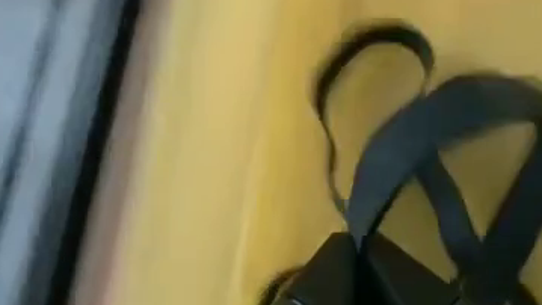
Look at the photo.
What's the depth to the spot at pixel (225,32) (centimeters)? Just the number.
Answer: 25.5
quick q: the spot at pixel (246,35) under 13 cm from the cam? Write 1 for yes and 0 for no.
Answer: 0
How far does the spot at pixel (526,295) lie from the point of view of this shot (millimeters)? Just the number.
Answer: 167
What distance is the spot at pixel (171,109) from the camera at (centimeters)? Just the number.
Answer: 26.2
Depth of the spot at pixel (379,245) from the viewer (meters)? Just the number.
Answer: 0.094
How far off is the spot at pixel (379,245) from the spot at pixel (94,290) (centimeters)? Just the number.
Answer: 20.9
